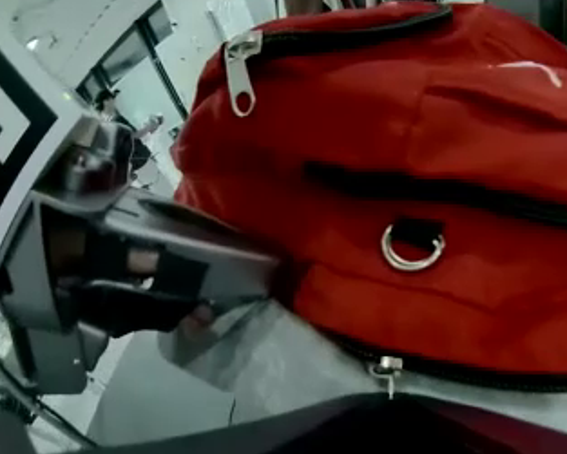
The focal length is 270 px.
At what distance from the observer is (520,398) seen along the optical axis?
66mm

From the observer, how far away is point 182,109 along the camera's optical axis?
12.312 ft

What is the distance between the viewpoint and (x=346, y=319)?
12.9 centimetres

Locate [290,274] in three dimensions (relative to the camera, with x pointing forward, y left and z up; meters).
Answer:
(0.167, -0.004, -0.028)

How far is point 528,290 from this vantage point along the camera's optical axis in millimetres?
84

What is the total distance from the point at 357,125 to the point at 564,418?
0.158 metres

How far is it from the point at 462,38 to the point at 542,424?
0.255m

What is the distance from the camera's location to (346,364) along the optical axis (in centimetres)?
12.0

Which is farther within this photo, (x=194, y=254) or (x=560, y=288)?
(x=194, y=254)

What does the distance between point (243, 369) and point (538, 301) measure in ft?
0.522

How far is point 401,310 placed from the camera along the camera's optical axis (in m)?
0.115

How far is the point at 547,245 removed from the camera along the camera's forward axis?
0.086m

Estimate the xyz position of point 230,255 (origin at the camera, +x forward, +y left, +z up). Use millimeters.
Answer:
(153, 28, -15)

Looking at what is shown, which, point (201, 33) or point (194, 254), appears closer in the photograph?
point (194, 254)

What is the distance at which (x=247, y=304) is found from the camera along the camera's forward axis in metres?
0.179

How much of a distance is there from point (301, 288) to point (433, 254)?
2.97 inches

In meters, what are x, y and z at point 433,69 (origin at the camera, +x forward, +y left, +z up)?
(0.118, -0.070, 0.085)

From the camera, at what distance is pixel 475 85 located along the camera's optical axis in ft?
0.342

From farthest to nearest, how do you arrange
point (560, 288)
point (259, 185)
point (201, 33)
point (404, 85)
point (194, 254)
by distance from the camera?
point (201, 33) → point (259, 185) → point (194, 254) → point (404, 85) → point (560, 288)

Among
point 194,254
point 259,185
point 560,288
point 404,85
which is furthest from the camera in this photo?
point 259,185

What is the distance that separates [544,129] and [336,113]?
0.324ft

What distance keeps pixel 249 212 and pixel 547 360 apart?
187 mm

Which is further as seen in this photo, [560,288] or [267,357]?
[267,357]
